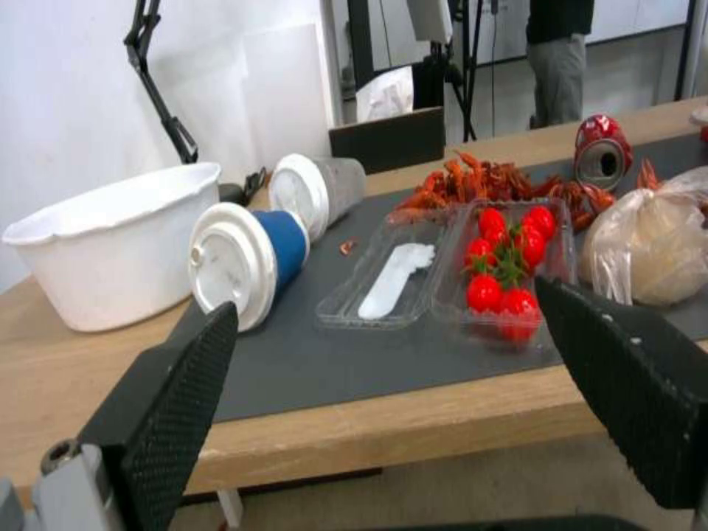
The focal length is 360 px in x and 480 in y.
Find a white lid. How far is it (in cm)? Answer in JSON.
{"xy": [232, 255], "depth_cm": 31.2}
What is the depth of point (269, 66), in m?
0.721
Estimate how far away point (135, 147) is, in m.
0.817
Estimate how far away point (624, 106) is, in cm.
265.0
